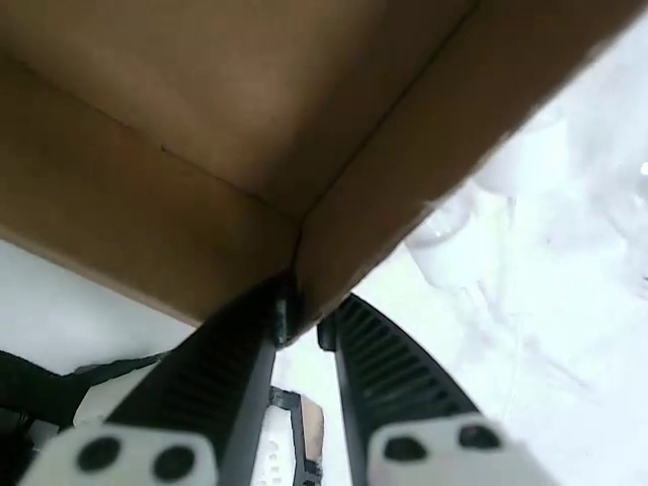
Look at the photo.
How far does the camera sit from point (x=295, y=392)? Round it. Its depth is about 0.22 m.
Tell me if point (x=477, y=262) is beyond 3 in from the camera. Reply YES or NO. YES
